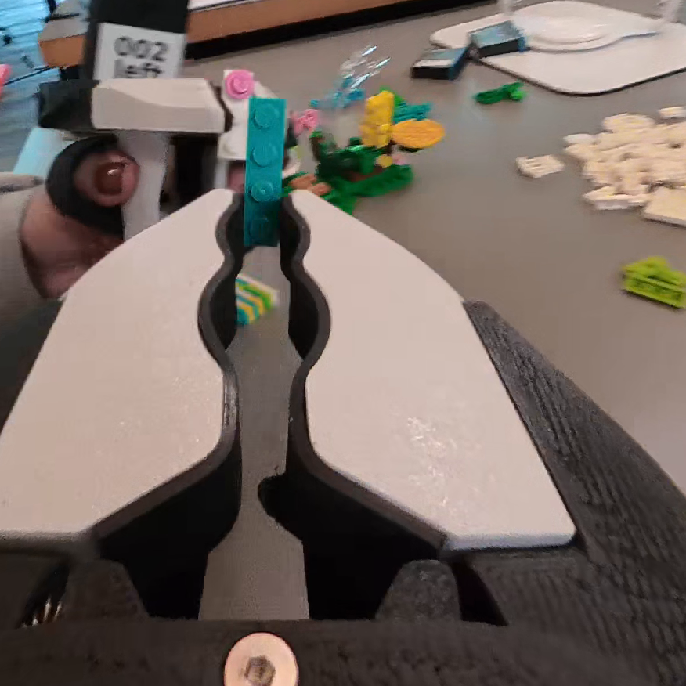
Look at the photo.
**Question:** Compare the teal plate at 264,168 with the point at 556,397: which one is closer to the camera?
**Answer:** the point at 556,397

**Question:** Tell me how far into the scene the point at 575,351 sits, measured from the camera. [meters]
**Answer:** 0.280 m

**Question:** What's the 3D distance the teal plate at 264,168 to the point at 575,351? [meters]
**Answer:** 0.190 m

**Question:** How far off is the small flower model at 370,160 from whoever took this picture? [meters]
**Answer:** 0.381 m

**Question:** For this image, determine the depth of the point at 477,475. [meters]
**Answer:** 0.075 m

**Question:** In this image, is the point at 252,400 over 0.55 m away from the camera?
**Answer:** nope

